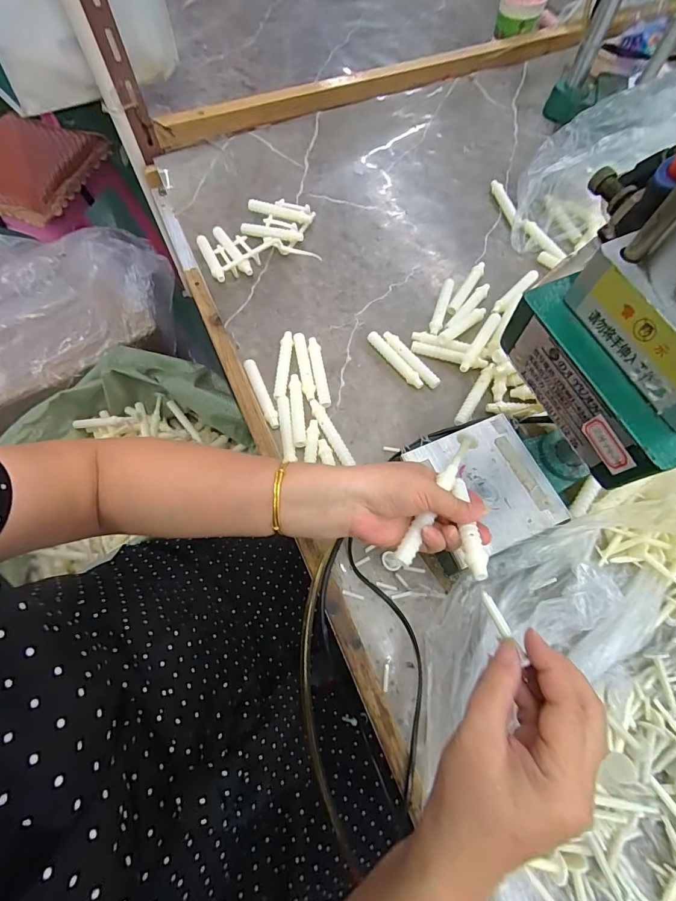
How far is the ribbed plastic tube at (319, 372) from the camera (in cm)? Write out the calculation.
Edges: (312, 337), (325, 407)
Actual size ≈ 8.7 cm
Apparent size = √((325 - 312)² + (407 - 337)²) = 71 px
Focal length ≈ 400 px
Depth = focal length · actual size / apparent size = 400 · 8.7 / 71 = 49.0 cm
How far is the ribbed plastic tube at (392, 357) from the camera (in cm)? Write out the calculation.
Edges: (369, 334), (421, 388)
Actual size ≈ 9.2 cm
Apparent size = √((421 - 369)² + (388 - 334)²) = 75 px
Depth = focal length · actual size / apparent size = 400 · 9.2 / 75 = 49.1 cm
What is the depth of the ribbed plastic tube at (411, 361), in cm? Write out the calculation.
Edges: (384, 332), (437, 387)
Actual size ≈ 9.3 cm
Apparent size = √((437 - 384)² + (387 - 332)²) = 76 px
Depth = focal length · actual size / apparent size = 400 · 9.3 / 76 = 48.9 cm
